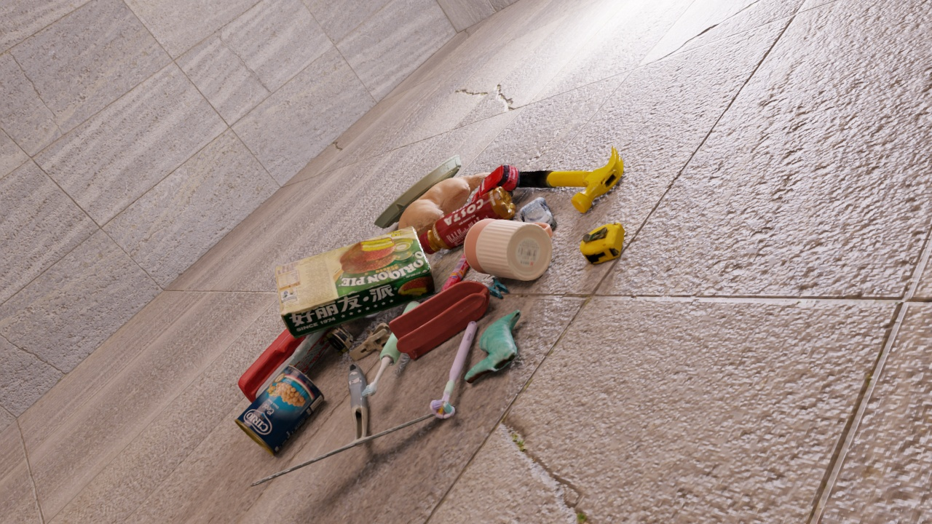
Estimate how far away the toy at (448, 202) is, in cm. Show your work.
Opposite edges: (399, 229), (482, 172)
Actual size parallel to the image plane ≈ 19.4 cm
Apparent size = √((482 − 399)² + (229 − 172)²) = 101 px
Focal length ≈ 670 px
Depth = focal length × actual size / apparent size = 670 × 19.4 / 101 = 128.7 cm
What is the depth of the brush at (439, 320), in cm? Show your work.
Opposite edges: (396, 345), (489, 291)
Actual size parallel to the image plane ≈ 14.7 cm
Apparent size = √((489 − 396)² + (345 − 291)²) = 108 px
Depth = focal length × actual size / apparent size = 670 × 14.7 / 108 = 91.2 cm
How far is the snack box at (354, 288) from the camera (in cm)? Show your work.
Opposite edges: (279, 306), (427, 258)
Actual size parallel to the image plane ≈ 25.0 cm
Apparent size = √((427 − 279)² + (306 − 258)²) = 156 px
Depth = focal length × actual size / apparent size = 670 × 25.0 / 156 = 107.4 cm
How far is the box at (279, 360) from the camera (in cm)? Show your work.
Opposite edges: (318, 331), (252, 401)
Actual size parallel to the image plane ≈ 15.8 cm
Apparent size = √((318 − 252)² + (401 − 331)²) = 96 px
Depth = focal length × actual size / apparent size = 670 × 15.8 / 96 = 110.3 cm
